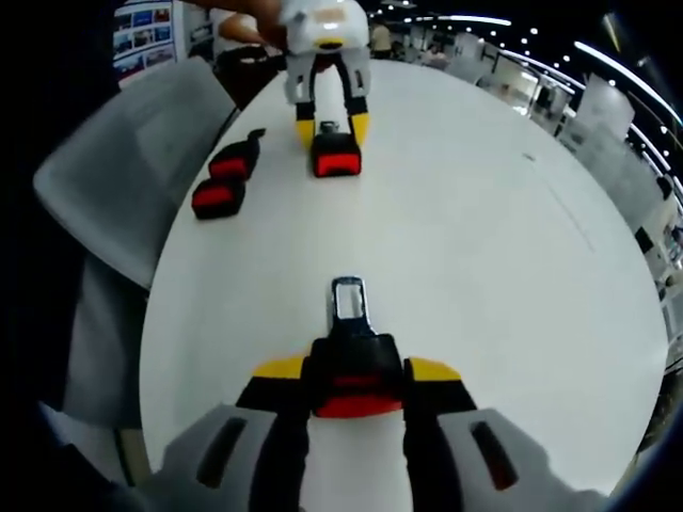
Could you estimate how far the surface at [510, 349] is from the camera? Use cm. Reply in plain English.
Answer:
The camera is separated from the surface at [510, 349] by 13.6 cm.
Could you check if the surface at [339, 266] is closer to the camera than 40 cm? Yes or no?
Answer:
yes
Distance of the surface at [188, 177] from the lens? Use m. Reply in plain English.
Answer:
The depth of the surface at [188, 177] is 0.253 m.
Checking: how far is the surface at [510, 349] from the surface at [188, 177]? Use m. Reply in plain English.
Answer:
Going straight from the surface at [510, 349] to the surface at [188, 177] covers 0.428 m.
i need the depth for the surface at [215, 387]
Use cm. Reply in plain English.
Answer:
The surface at [215, 387] lies at roughly 11.6 cm from the camera.
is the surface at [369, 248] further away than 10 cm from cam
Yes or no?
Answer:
yes
